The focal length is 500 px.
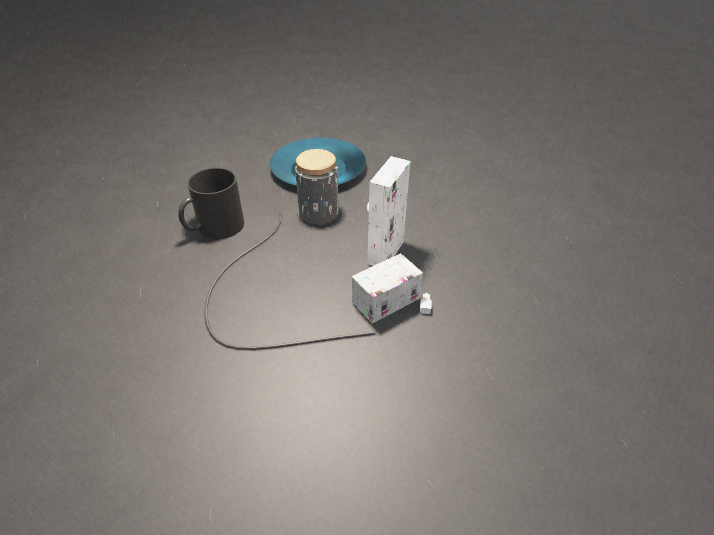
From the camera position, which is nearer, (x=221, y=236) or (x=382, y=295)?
(x=382, y=295)

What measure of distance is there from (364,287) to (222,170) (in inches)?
15.48

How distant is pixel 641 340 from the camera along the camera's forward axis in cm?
79.8

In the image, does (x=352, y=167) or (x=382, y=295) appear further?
(x=352, y=167)

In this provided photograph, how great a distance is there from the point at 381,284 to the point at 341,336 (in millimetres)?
104

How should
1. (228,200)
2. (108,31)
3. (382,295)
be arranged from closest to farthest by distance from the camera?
1. (382,295)
2. (228,200)
3. (108,31)

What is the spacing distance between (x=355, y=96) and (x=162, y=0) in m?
1.327

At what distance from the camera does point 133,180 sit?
1.127 meters

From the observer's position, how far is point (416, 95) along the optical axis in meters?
1.465

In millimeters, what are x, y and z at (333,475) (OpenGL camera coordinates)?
(-30, -262, -633)

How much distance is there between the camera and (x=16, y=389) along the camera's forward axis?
720mm

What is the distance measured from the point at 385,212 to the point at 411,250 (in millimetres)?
150

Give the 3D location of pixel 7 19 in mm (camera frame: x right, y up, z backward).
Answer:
(-1426, 1012, -2000)

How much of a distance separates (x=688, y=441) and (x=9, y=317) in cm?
103.7

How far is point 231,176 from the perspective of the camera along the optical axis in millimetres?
965

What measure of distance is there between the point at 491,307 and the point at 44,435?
690 mm

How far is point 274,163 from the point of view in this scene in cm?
114.5

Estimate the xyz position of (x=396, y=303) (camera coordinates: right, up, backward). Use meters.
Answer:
(0.065, -0.059, -0.825)

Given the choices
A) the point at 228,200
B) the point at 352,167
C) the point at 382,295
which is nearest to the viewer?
the point at 382,295

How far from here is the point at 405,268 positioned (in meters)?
0.825

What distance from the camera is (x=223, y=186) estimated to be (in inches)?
39.13

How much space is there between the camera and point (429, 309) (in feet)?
2.713
